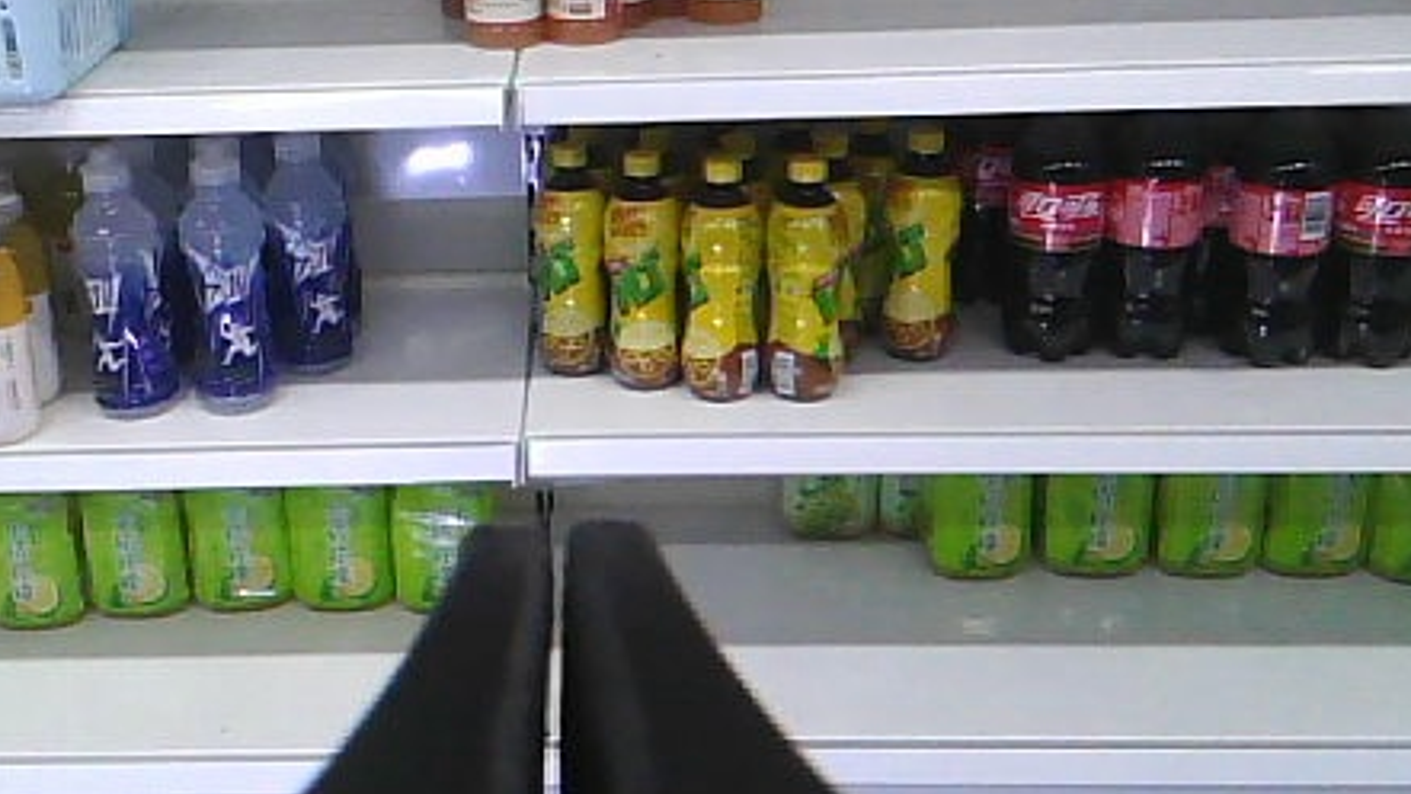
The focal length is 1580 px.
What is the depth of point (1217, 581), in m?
1.50
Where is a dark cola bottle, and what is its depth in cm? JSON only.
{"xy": [1060, 168], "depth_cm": 133.1}
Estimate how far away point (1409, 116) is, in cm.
132.6
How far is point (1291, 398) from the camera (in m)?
1.30
